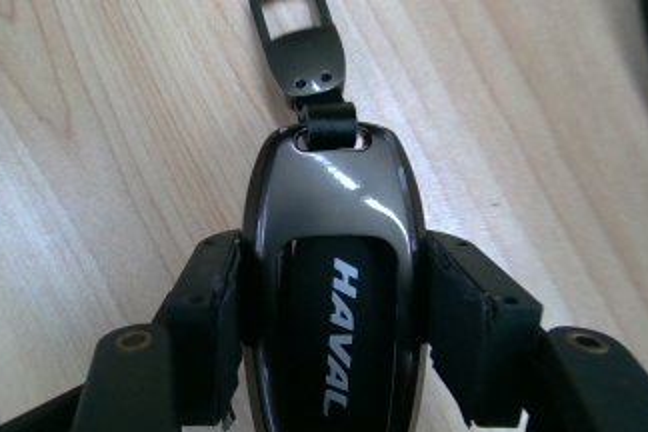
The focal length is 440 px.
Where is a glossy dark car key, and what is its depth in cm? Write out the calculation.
Pixel: (333, 221)
Edges: (244, 238), (422, 241)
Size in the image = √((422 - 244)² + (241 - 238)²) = 178 px
Real size ≈ 3.6 cm
Distance from the camera = focal length × real size / size in the image = 440 × 3.6 / 178 = 8.9 cm
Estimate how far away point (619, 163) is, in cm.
13.0
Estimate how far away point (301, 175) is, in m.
0.09
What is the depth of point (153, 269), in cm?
13.3
